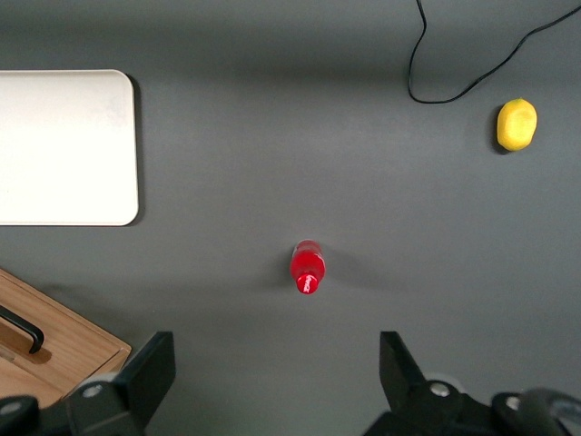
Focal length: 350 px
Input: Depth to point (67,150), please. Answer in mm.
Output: 616 mm
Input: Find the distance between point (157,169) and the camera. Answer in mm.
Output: 616 mm
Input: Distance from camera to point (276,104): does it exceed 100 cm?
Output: no
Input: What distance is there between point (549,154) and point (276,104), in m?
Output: 0.479 m
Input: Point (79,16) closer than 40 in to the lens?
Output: yes
